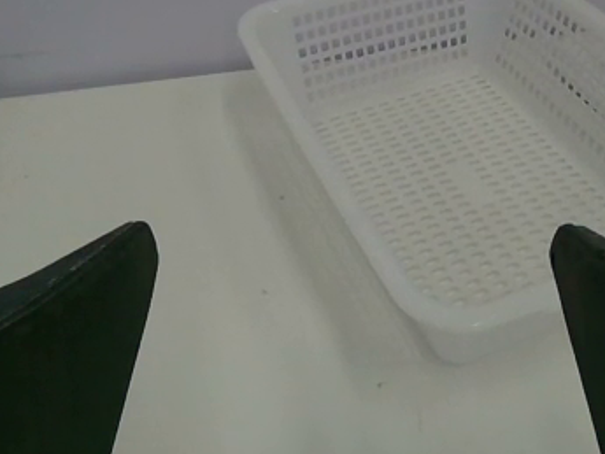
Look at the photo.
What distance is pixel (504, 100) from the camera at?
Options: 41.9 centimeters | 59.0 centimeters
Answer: 59.0 centimeters
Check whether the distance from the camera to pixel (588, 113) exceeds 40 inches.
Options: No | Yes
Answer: No
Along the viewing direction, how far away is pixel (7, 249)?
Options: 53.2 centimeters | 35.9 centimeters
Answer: 53.2 centimeters
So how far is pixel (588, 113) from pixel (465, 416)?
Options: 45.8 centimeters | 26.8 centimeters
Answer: 26.8 centimeters
